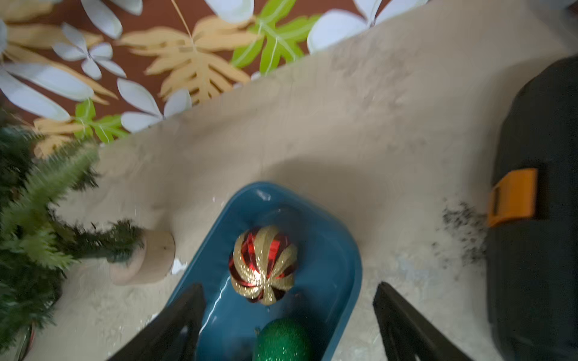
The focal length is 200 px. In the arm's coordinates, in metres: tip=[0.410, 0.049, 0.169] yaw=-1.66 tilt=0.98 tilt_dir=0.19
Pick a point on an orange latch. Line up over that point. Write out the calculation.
Orange latch: at (512, 197)
Going straight down, the gripper lands at: (340, 292)
Offset right in the image ≈ 0.148 m
Offset up in the image ≈ 0.064 m
Image right, in the arm's axes = (cos(yaw), sin(yaw)) = (cos(-1.66), sin(-1.66)) = (-0.089, -0.996)
Image up, in the arm's axes = (-sin(yaw), cos(yaw)) = (0.996, -0.089)
Move = offset right × image right + offset up × image up = 0.148 × (-0.089, -0.996) + 0.064 × (0.996, -0.089) = (0.051, -0.153) m
New position = tip + move = (0.410, 0.049) + (0.051, -0.153) = (0.461, -0.104) m
Distance to move = √(0.051² + (-0.153)²) = 0.161 m
Lined up already (within 0.02 m)? 0.161 ≥ 0.02, so no
